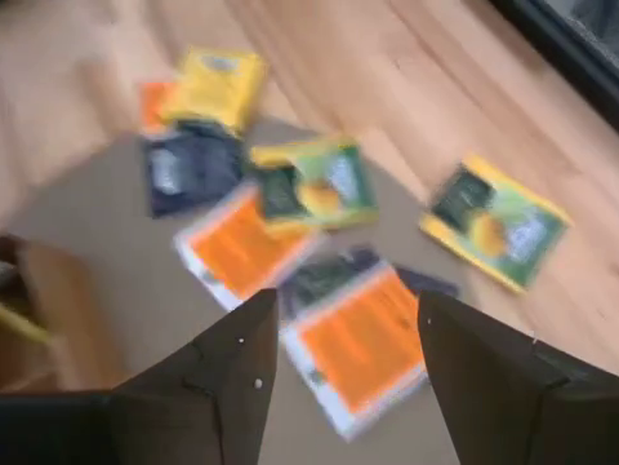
In the wrist cam view, is the loose packets at 348,375 up or down from where the gripper points, and by how much? down: 4 inches
With 6 inches more along my pointing direction, would I still be short of the orange packet at 355,339? Reply YES or NO. NO
does the gripper need to shift right to line up with the orange packet at 355,339
Reply YES or NO. YES
Give the along-axis distance from the fingertip plane to the loose packets at 348,375. 4 inches
